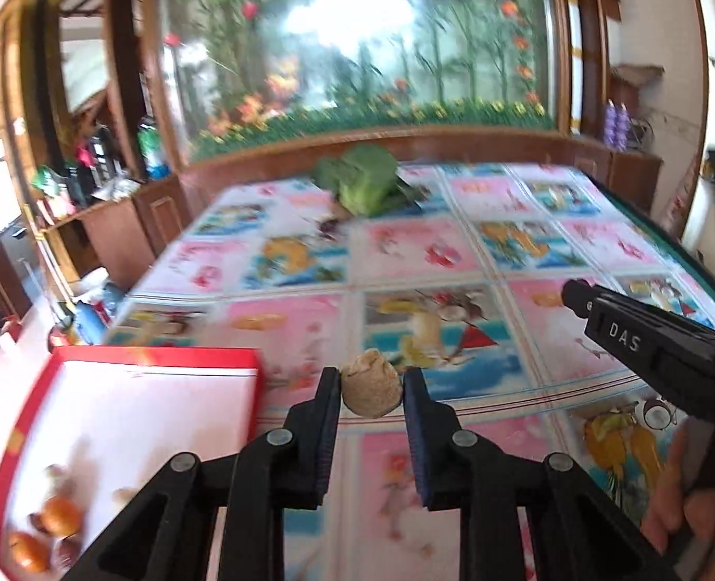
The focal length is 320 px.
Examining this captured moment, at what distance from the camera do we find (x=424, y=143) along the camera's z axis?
1132 millimetres

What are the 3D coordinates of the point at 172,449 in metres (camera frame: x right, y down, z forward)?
(-0.130, 0.109, 0.175)

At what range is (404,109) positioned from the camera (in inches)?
44.59

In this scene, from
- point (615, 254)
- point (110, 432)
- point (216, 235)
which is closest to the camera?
point (110, 432)

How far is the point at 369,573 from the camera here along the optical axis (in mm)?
115

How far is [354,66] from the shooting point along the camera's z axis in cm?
103.9

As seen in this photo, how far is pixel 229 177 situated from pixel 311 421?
52.20 inches

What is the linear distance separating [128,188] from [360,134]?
100.9cm

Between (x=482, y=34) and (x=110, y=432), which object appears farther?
(x=482, y=34)

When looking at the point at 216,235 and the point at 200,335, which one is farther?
the point at 216,235

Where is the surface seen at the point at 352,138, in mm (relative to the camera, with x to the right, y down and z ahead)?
(-23, -573, 1119)

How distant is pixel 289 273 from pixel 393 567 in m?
0.29

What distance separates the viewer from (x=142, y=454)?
0.553 ft

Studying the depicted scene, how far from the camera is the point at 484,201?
45.5cm

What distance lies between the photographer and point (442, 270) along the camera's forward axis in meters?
0.32

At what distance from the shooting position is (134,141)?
107.5 cm

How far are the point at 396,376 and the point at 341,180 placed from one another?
357 millimetres

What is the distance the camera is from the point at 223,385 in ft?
0.73

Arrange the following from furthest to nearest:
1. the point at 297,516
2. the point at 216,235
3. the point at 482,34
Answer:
the point at 482,34, the point at 216,235, the point at 297,516

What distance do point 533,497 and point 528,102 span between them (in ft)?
4.93

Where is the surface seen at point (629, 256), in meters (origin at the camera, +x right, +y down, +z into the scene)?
(0.352, -0.048, 0.304)

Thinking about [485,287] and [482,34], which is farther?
[482,34]

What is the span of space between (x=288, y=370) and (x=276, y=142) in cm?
117.9
